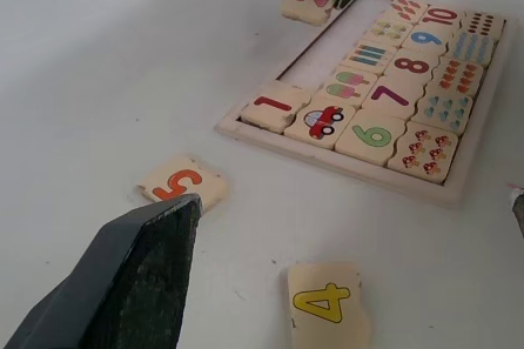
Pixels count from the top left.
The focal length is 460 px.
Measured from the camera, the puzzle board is 28 centimetres away.
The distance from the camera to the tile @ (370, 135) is 24 centimetres.
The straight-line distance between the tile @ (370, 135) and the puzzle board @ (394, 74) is 6 centimetres.
